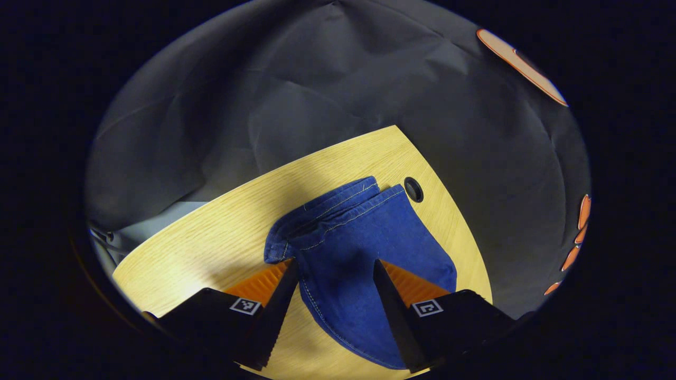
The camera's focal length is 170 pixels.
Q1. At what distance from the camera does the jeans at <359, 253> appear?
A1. Close to 19.4 centimeters.

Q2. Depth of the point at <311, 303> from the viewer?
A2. 13.9 centimeters.

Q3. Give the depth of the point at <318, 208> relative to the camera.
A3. Looks like 19.7 centimeters.

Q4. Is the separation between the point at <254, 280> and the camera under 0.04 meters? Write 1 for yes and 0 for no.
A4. 0

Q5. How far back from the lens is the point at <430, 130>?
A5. I'd say 34.7 centimeters.

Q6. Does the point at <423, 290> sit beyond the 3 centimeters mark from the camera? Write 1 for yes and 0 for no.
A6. 1

